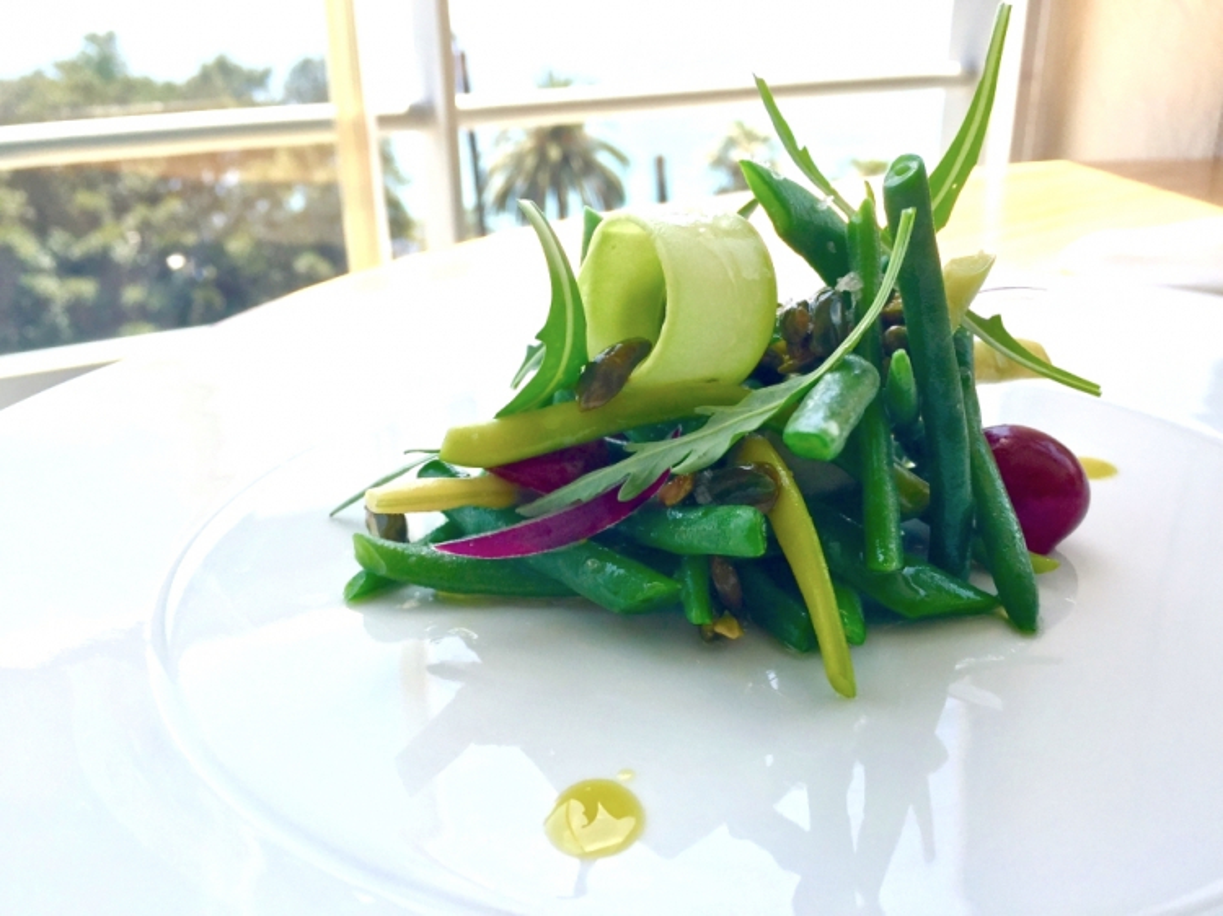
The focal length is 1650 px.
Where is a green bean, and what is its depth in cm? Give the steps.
Position in the image: (933, 369)
Opposite edges: (907, 157), (959, 574)
Apparent span = √((959 − 907)² + (574 − 157)²) = 420 px
Physical span ≈ 7.0 cm
Depth = focal length × physical span / apparent span = 1650 × 7.0 / 420 = 27.5 cm
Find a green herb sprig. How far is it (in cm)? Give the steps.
Position in the image: (721, 419)
Opposite edges: (522, 514), (910, 233)
Apparent span = √((910 − 522)² + (514 − 233)²) = 479 px
Physical span ≈ 7.8 cm
Depth = focal length × physical span / apparent span = 1650 × 7.8 / 479 = 26.9 cm
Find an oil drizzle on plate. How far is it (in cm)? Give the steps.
Position in the image: (594, 819)
Opposite edges: (543, 830), (643, 810)
Apparent span = √((643 − 543)² + (830 − 810)²) = 102 px
Physical span ≈ 1.4 cm
Depth = focal length × physical span / apparent span = 1650 × 1.4 / 102 = 22.6 cm
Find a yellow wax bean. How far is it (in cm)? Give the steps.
Position in the image: (806, 563)
Opposite edges: (757, 435), (852, 693)
Apparent span = √((852 − 757)² + (693 − 435)²) = 275 px
Physical span ≈ 4.4 cm
Depth = focal length × physical span / apparent span = 1650 × 4.4 / 275 = 26.4 cm
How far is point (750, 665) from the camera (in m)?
0.263
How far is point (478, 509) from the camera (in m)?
0.293
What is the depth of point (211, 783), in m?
0.234
